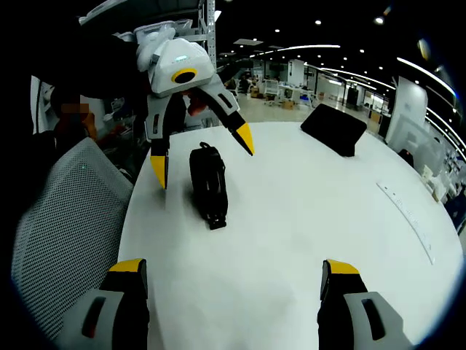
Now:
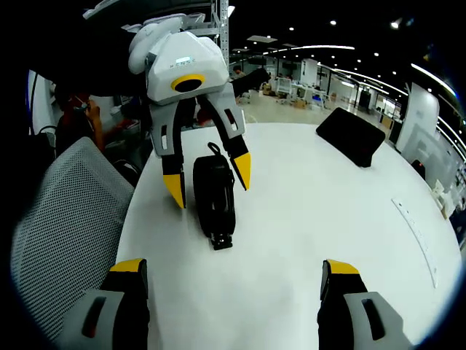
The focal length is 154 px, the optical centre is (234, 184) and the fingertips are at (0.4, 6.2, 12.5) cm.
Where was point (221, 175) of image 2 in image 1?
[214, 161]
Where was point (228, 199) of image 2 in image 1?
[221, 182]
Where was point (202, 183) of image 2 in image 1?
[198, 167]
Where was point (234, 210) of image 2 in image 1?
[226, 192]
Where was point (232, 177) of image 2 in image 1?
[222, 164]
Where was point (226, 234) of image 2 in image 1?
[220, 215]
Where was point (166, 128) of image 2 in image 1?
[158, 116]
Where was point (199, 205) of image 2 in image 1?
[195, 192]
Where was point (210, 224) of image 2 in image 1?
[205, 205]
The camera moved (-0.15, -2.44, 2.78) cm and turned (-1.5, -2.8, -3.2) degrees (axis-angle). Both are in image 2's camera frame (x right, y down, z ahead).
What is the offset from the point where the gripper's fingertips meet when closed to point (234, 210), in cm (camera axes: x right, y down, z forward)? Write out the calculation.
In image 1: (226, 192)
Lens distortion: small
Without the rotation = (226, 192) rotated by (1.5, 2.8, 3.2) degrees = (233, 188)
Shift in y = 188 - 210 = -22 px
Pixels from centre = 188 - 184 = 4 px
Depth = (focal length * move down - pixels from centre * move ahead) / shift = (154 * (-2.44) - 4 * 2.78) / (-22) = (-375.76 - 11.12) / (-22) = -386.88 / (-22) = 17.6 cm
Right of the camera = (x - centre x) * depth / focal length = (234 - 234) * 17.6 / 154 = 0.0 cm
Down from the camera = (y - centre y) * depth / focal length = (210 - 184) * 17.6 / 154 = 3.0 cm
From the fingertips = (right, down, depth) - fingertips = (0.0, 3.0, 17.6) - (0.4, 6.2, 12.5) = (-0.4, -3.2, 5.1) cm
Between the fingers? no
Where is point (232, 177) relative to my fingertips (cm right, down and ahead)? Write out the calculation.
In image 1: (222, 164)
Lens distortion: small
Without the rotation = (222, 164) rotated by (1.5, 2.8, 3.2) degrees = (231, 160)
Shift in y = 160 - 177 = -17 px
Pixels from centre = 160 - 184 = -24 px
Depth = (focal length * move down - pixels from centre * move ahead) / shift = (154 * (-2.44) - (-24) * 2.78) / (-17) = (-375.76 - (-66.72)) / (-17) = -309.04 / (-17) = 18.2 cm
Right of the camera = (x - centre x) * depth / focal length = (232 - 234) * 18.2 / 154 = -0.2 cm
Down from the camera = (y - centre y) * depth / focal length = (177 - 184) * 18.2 / 154 = -0.8 cm
From the fingertips = (right, down, depth) - fingertips = (-0.2, -0.8, 18.2) - (0.4, 6.2, 12.5) = (-0.6, -7.0, 5.7) cm
Between the fingers? no
